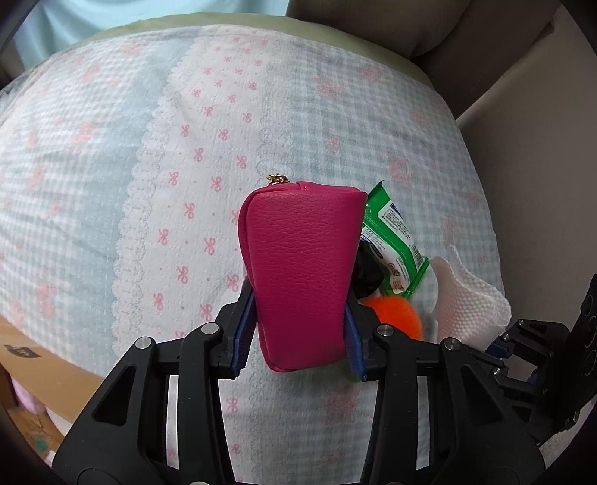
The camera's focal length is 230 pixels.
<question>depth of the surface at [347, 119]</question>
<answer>Around 11.0 in.</answer>
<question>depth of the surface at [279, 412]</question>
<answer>Around 6.7 in.</answer>
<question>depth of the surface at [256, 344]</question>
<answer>Around 7.4 in.</answer>
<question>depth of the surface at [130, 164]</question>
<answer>Around 7.8 in.</answer>
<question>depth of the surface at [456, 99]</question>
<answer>Around 18.5 in.</answer>
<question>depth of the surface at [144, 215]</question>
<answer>Around 7.5 in.</answer>
